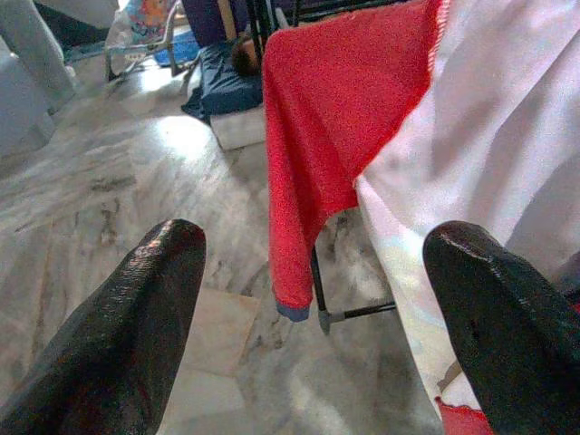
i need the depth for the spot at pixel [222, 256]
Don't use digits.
one thousand fifteen millimetres
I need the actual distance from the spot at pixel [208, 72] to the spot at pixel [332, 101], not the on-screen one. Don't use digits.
one thousand two hundred seventy-eight millimetres
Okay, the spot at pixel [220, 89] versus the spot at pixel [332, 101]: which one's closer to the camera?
the spot at pixel [332, 101]
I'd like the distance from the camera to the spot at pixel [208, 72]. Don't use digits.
one thousand three hundred forty-seven millimetres
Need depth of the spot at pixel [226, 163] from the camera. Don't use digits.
one thousand two hundred eighty-three millimetres
